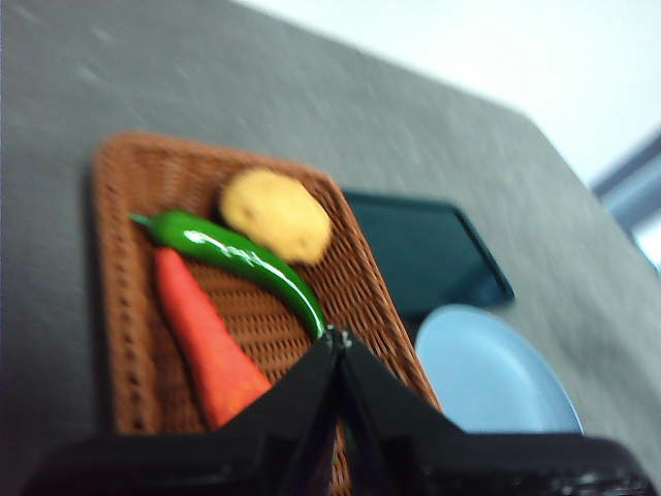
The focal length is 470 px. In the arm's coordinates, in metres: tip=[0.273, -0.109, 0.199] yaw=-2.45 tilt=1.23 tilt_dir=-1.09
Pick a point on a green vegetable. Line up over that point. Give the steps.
Green vegetable: at (243, 259)
Where the gripper would land: below the picture
Offset right in the picture ≈ 0.004 m
Offset up in the picture ≈ 0.163 m
Picture right, in the arm's axes = (cos(yaw), sin(yaw)) = (cos(-2.45), sin(-2.45)) = (-0.770, -0.638)
Picture up, in the arm's axes = (-sin(yaw), cos(yaw)) = (0.638, -0.770)
Move = offset right * picture right + offset up * picture up = 0.004 * (-0.770, -0.638) + 0.163 * (0.638, -0.770) = (0.101, -0.128) m
New position = tip + move = (0.273, -0.109) + (0.101, -0.128) = (0.374, -0.237) m
Length of the move = sqrt(0.101^2 + (-0.128)^2) = 0.163 m
Already lined up (within 0.02 m)? 0.163 >= 0.02, so no
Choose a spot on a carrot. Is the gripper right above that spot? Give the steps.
Carrot: at (203, 342)
Where the gripper would land: below the picture
Offset right in the picture ≈ -0.008 m
Offset up in the picture ≈ 0.087 m
Picture right, in the arm's axes = (cos(yaw), sin(yaw)) = (cos(-2.45), sin(-2.45)) = (-0.770, -0.638)
Picture up, in the arm's axes = (-sin(yaw), cos(yaw)) = (0.638, -0.770)
Move = offset right * picture right + offset up * picture up = -0.008 * (-0.770, -0.638) + 0.087 * (0.638, -0.770) = (0.062, -0.062) m
New position = tip + move = (0.273, -0.109) + (0.062, -0.062) = (0.335, -0.171) m
Length of the move = sqrt(0.062^2 + (-0.062)^2) = 0.088 m
Lined up (within 0.02 m)? 0.088 >= 0.02, so no
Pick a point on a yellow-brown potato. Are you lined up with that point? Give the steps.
Yellow-brown potato: at (276, 214)
Where the gripper would land: below the picture
Offset right in the picture ≈ 0.014 m
Offset up in the picture ≈ 0.187 m
Picture right, in the arm's axes = (cos(yaw), sin(yaw)) = (cos(-2.45), sin(-2.45)) = (-0.770, -0.638)
Picture up, in the arm's axes = (-sin(yaw), cos(yaw)) = (0.638, -0.770)
Move = offset right * picture right + offset up * picture up = 0.014 * (-0.770, -0.638) + 0.187 * (0.638, -0.770) = (0.109, -0.153) m
New position = tip + move = (0.273, -0.109) + (0.109, -0.153) = (0.382, -0.262) m
Length of the move = sqrt(0.109^2 + (-0.153)^2) = 0.188 m
Lined up (within 0.02 m)? 0.188 >= 0.02, so no
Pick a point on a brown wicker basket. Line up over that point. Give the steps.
Brown wicker basket: at (115, 311)
Where the gripper would land: below the picture
Offset right in the picture ≈ -0.060 m
Offset up in the picture ≈ 0.075 m
Picture right, in the arm's axes = (cos(yaw), sin(yaw)) = (cos(-2.45), sin(-2.45)) = (-0.770, -0.638)
Picture up, in the arm's axes = (-sin(yaw), cos(yaw)) = (0.638, -0.770)
Move = offset right * picture right + offset up * picture up = -0.060 * (-0.770, -0.638) + 0.075 * (0.638, -0.770) = (0.094, -0.019) m
New position = tip + move = (0.273, -0.109) + (0.094, -0.019) = (0.367, -0.128) m
Length of the move = sqrt(0.094^2 + (-0.019)^2) = 0.096 m
Already lined up (within 0.02 m)? 0.096 >= 0.02, so no
